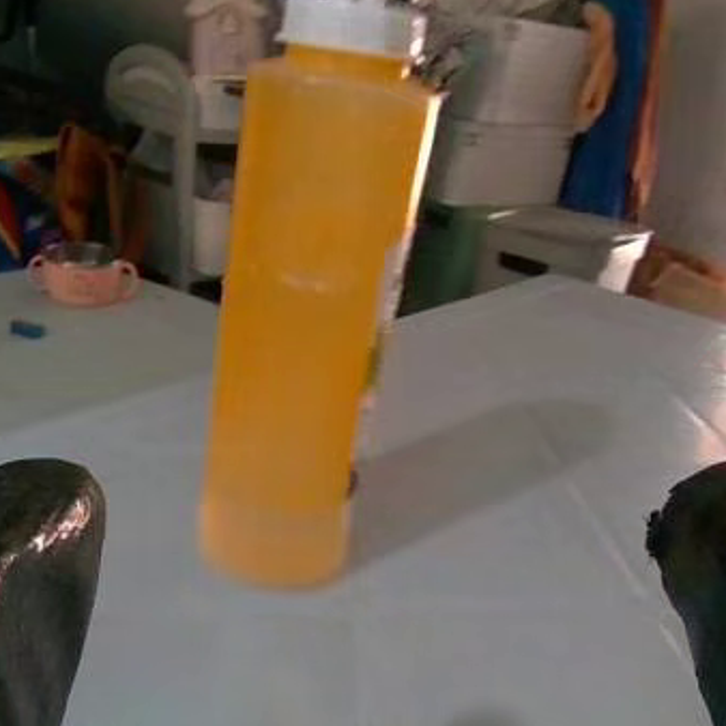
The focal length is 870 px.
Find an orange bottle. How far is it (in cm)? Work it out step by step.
Pixel: (303, 301)
Opposite edges: (227, 249), (399, 286)
Apparent size = √((399 − 227)² + (286 − 249)²) = 176 px
Actual size ≈ 5.1 cm
Distance = focal length × actual size / apparent size = 870 × 5.1 / 176 = 25.2 cm
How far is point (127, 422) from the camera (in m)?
0.373
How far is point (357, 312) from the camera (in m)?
0.249
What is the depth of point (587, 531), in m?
0.352
